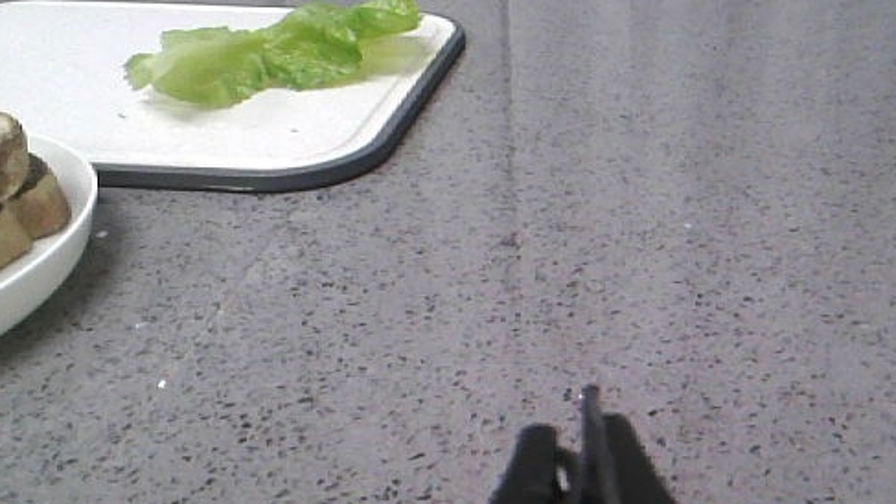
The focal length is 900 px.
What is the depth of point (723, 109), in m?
0.43
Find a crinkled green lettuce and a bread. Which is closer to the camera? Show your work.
Crinkled green lettuce: at (315, 48), depth ≈ 44.8 cm
Bread: at (24, 208), depth ≈ 29.6 cm
Comparison: 29.6 < 44.8
Closer: bread
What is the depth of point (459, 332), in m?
0.27
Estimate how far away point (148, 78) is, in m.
0.41
